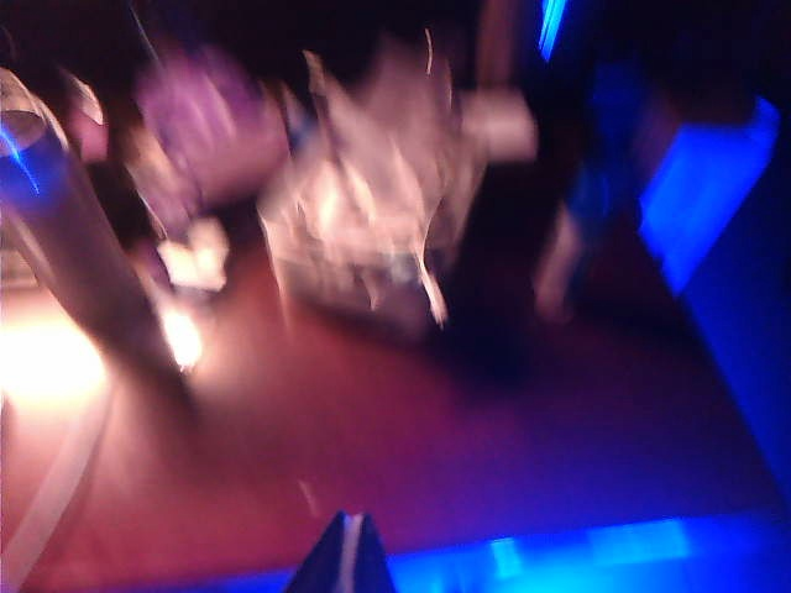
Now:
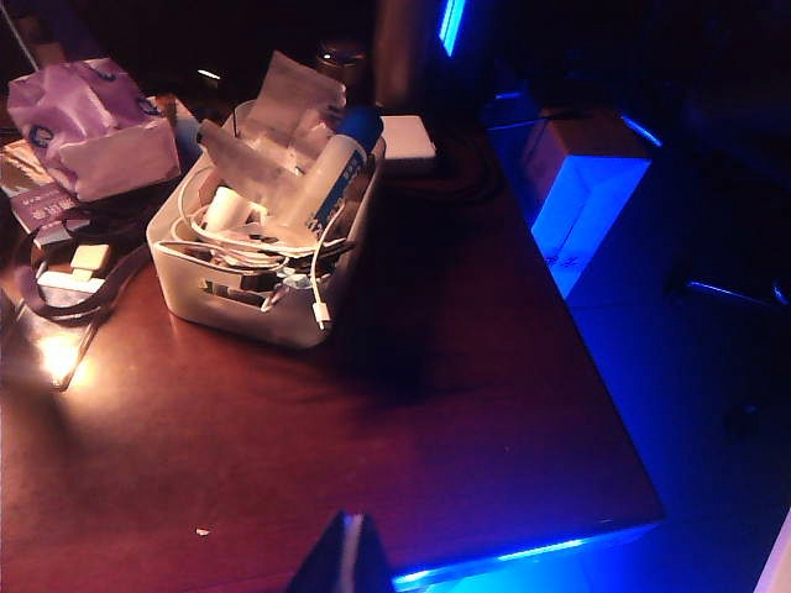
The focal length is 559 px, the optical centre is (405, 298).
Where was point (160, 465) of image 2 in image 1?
[271, 433]
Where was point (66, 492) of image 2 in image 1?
[189, 453]
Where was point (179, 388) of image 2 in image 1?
[289, 363]
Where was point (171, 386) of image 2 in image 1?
[281, 360]
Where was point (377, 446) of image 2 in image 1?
[476, 429]
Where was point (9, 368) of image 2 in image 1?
[141, 340]
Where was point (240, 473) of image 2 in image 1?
[344, 446]
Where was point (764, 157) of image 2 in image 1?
moved
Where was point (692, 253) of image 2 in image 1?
out of view
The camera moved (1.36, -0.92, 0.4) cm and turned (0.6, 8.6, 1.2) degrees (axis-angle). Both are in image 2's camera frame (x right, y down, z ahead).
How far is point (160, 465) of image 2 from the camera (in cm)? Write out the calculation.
In image 1: (271, 433)
Lens distortion: small
With the camera's turn undone = (271, 433) rotated by (-0.6, -8.6, -1.2) degrees = (181, 450)
Parallax in x = 181 - 160 = 21 px
Pixels from centre = 181 - 405 = -224 px
Depth = (focal length * move right - pixels from centre * move ahead) / parallax = (559 * 1.36 - (-224) * 0.4) / 21 = (760.24 - (-89.6)) / 21 = 849.84 / 21 = 40.5 cm
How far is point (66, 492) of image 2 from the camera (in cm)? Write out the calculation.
In image 1: (189, 453)
Lens distortion: small
With the camera's turn undone = (189, 453) rotated by (-0.6, -8.6, -1.2) degrees = (89, 477)
Parallax in x = 89 - 66 = 23 px
Pixels from centre = 89 - 405 = -316 px
Depth = (focal length * move right - pixels from centre * move ahead) / parallax = (559 * 1.36 - (-316) * 0.4) / 23 = (760.24 - (-126.4)) / 23 = 886.64 / 23 = 38.5 cm
